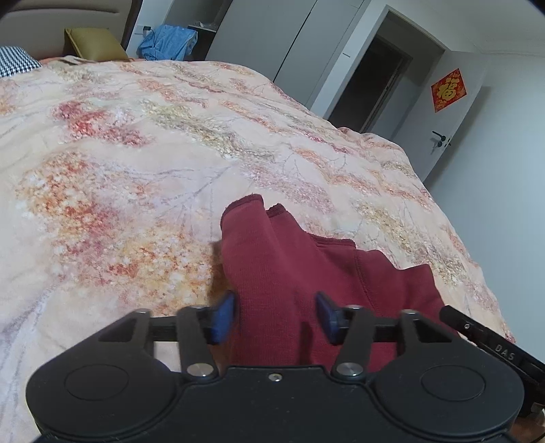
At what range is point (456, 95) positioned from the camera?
1.653 metres

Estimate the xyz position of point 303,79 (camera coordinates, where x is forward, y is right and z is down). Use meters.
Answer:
(2.318, 0.284, -1.647)

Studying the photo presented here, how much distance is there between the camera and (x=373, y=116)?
3.720 meters

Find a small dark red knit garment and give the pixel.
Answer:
[307, 273]

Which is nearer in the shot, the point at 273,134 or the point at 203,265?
the point at 203,265

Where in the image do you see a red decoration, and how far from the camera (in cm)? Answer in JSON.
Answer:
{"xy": [448, 90], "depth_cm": 176.8}

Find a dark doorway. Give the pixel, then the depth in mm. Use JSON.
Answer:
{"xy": [378, 78], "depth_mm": 3427}

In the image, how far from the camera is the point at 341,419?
0.143 ft

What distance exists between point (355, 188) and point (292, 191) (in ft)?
0.787

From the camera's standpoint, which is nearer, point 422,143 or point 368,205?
point 368,205

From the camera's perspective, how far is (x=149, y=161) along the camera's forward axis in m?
0.311

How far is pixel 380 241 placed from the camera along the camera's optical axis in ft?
1.421

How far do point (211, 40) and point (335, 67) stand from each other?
141.6cm

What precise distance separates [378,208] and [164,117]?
0.506 m

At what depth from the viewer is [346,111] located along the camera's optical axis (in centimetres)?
382.2

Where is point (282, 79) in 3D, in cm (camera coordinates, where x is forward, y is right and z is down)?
(233.0, 5.9, -164.3)

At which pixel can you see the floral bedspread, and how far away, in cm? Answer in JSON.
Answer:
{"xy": [136, 153], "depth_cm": 30.8}

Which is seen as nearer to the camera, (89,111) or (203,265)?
(203,265)

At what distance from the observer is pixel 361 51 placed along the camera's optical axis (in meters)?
2.082

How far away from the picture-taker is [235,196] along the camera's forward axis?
0.349m

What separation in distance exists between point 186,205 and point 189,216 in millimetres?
21
